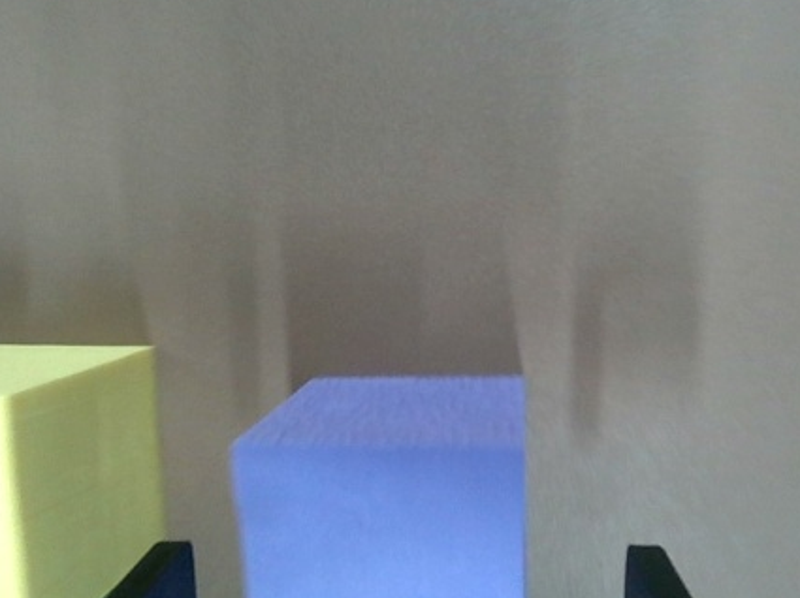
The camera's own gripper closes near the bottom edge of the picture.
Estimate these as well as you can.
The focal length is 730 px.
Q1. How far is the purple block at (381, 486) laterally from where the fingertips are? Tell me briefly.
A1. Probably 0.4 cm to the left.

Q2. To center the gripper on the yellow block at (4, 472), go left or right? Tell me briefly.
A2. The yellow block at (4, 472)? left.

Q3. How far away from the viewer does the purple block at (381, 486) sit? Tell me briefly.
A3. About 13.8 cm.

